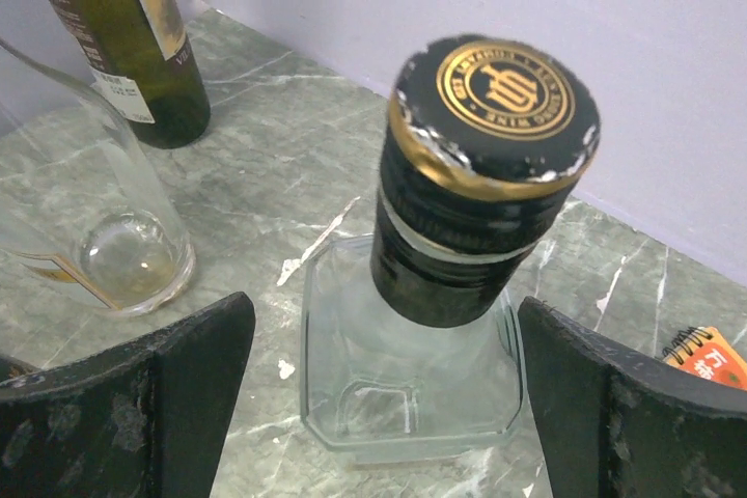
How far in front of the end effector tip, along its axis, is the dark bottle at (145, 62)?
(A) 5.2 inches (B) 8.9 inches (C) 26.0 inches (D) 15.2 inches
B
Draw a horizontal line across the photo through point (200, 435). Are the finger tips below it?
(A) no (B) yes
A
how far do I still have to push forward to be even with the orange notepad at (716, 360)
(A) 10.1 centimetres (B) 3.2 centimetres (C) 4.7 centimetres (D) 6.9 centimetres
D
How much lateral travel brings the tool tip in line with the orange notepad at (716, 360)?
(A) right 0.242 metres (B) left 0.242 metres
A
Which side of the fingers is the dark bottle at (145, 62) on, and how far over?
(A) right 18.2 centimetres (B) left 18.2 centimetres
B
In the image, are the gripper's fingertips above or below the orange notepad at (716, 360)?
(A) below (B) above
B
